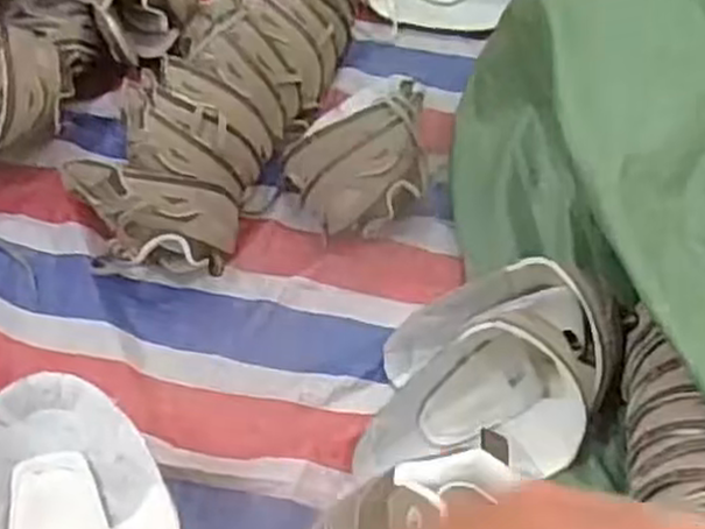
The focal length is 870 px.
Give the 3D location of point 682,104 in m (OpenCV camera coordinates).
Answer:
(0.332, -0.161, 0.874)

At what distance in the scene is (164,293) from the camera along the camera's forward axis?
998 millimetres

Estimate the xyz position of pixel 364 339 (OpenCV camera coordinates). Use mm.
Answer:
(13, 81, 938)

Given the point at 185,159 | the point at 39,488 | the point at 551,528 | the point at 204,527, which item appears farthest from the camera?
the point at 185,159

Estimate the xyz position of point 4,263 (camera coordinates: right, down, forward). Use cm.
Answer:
(-40.0, -0.1, 100.7)

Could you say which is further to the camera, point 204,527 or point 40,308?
point 40,308

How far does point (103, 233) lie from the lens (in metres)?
1.019

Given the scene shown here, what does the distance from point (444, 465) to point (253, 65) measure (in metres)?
0.698

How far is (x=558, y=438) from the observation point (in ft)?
2.812

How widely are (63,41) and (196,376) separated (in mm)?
497

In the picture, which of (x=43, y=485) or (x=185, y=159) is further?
(x=185, y=159)

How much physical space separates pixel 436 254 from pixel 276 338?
8.92 inches

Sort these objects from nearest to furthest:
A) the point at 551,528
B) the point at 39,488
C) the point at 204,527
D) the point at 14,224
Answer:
the point at 551,528, the point at 39,488, the point at 204,527, the point at 14,224

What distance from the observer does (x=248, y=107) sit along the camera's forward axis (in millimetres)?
1018

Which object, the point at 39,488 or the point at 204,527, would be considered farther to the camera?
the point at 204,527

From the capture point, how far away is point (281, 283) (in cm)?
99.4

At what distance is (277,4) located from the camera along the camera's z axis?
3.476ft

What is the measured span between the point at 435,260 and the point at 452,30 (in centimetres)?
42.6

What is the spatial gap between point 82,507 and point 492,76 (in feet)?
2.140

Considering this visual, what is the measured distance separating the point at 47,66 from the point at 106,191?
0.220m

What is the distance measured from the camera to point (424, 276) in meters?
1.045

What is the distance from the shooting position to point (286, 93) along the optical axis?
1061 millimetres

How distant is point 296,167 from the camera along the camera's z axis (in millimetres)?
1020
